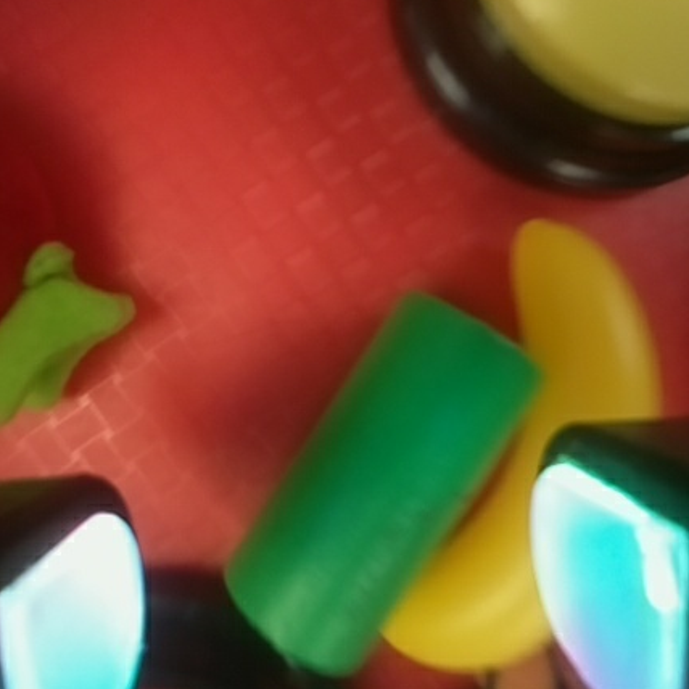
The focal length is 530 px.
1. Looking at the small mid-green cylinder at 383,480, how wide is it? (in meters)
Around 0.029 meters
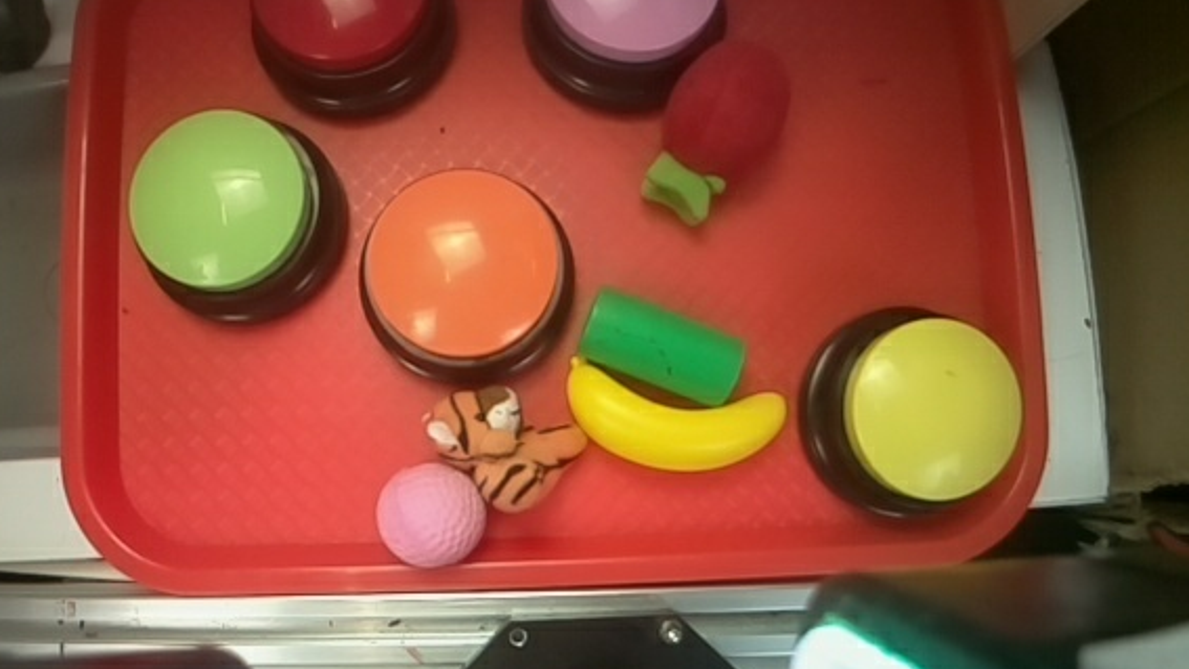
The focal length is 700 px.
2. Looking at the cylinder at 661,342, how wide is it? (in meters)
Around 0.030 meters
